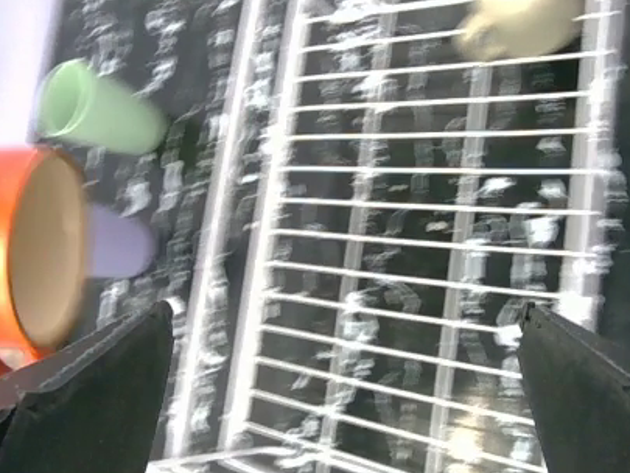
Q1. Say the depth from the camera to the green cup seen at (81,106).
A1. about 62.0cm

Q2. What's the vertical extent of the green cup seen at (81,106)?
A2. about 10.5cm

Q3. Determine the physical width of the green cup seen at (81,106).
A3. about 6.8cm

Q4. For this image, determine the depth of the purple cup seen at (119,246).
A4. about 60.5cm

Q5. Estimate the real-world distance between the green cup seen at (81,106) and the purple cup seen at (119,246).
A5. about 15.1cm

